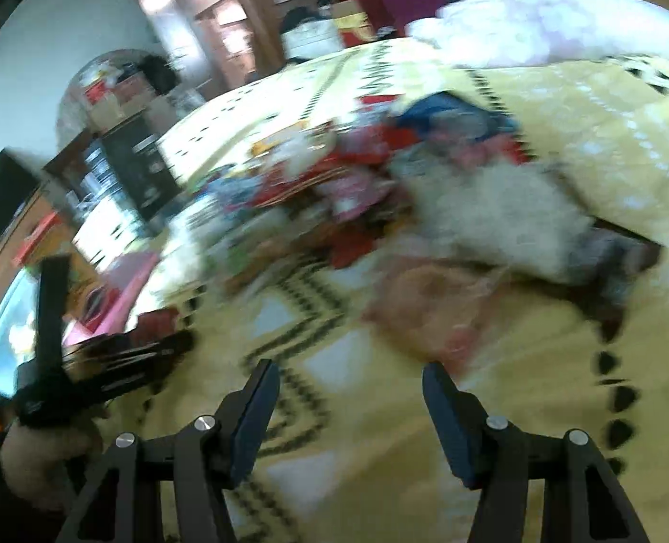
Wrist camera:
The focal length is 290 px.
Which object has the greater depth, point <528, 443> or point <520, 398>?

Point <520, 398>, by depth.

How far into the scene is point <146, 213>, counting from the camera? Report lengths in centimetres.

Its depth is about 36.1 cm.

the depth at point <316, 95>? Report lengths in centimetres.

It's 57.0 cm away.

Measure how far point <563, 87> and point <298, 292> are from each other. Report lengths in centimetres.

roughly 51.9 cm

depth of point <298, 292>
Report lengths in centimetres.

21.5 cm, roughly.

Checking: how far is point <563, 87> from my camera right now? Report lengths in centimetres.

29.4 cm.

Checking: how far is point <313, 448> from my camera right now? Report lengths in centimetres.

Depth: 13.0 cm.

